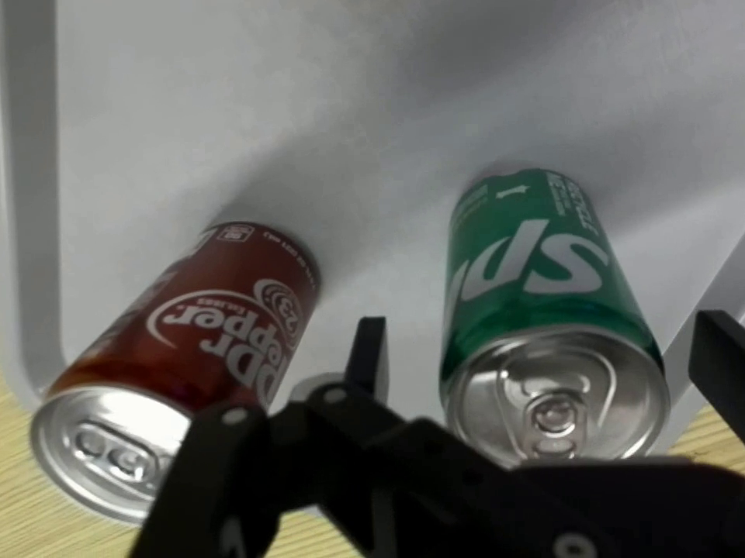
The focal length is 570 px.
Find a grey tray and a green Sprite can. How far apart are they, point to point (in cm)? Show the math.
Grey tray: pixel (306, 115), depth ≈ 21.1 cm
Green Sprite can: pixel (550, 382), depth ≈ 13.6 cm
Difference in the image plane ≈ 11.4 cm
Depth difference = 21.1 - 13.6 = 7.5 cm
Total distance = √(difference in the image plane² + depth difference²) = √(11.4² + 7.5²) = 13.6 cm
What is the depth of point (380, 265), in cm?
24.1
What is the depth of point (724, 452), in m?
0.284
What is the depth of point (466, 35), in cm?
19.4
